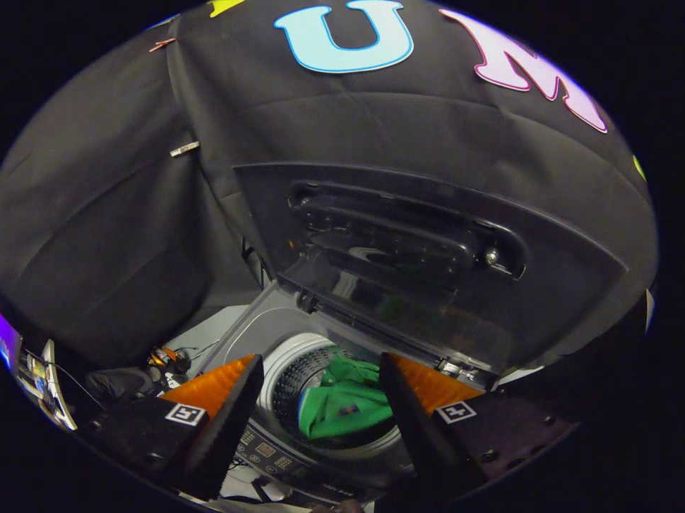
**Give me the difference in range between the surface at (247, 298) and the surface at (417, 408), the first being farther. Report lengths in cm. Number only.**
96.8

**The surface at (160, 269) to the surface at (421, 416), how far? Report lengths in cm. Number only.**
100.9

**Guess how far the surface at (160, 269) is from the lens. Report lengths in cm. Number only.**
73.3

